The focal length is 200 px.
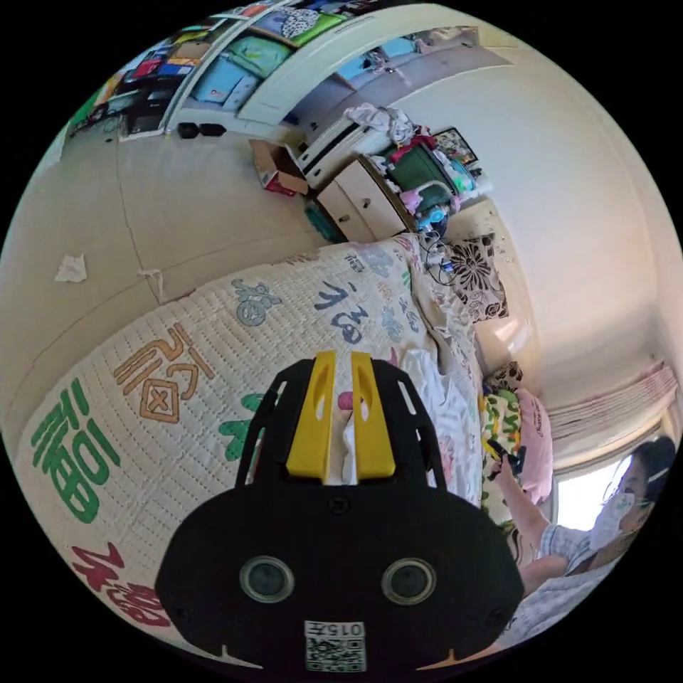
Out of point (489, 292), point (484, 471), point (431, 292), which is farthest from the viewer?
point (489, 292)

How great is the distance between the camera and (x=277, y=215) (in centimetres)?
86.4

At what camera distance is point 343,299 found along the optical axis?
329mm

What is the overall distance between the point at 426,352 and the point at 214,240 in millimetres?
812

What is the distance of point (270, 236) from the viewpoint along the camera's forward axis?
793mm

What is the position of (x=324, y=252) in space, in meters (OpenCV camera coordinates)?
(-0.040, -0.184, 0.360)

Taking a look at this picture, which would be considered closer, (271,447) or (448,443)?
(271,447)

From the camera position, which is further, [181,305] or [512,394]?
[512,394]

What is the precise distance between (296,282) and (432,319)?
475 millimetres

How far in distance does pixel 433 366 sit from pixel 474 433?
586 millimetres

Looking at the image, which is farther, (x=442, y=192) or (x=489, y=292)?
(x=489, y=292)

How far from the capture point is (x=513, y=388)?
49.88 inches

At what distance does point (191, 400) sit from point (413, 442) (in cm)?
16.9

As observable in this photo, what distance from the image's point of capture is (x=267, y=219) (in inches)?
31.69

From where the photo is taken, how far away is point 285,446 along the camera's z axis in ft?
0.216

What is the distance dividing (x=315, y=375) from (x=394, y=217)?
3.572 ft

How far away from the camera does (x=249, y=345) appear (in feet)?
0.629

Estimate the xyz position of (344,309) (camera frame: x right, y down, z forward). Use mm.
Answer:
(-1, -63, 323)

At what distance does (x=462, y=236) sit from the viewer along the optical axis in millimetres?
1068

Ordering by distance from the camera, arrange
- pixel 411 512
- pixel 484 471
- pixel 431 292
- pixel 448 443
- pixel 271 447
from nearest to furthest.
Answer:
pixel 411 512 → pixel 271 447 → pixel 448 443 → pixel 431 292 → pixel 484 471

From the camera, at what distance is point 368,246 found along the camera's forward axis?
502 millimetres

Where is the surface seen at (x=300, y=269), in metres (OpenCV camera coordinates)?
(-0.069, -0.121, 0.288)

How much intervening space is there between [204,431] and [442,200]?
141.2cm
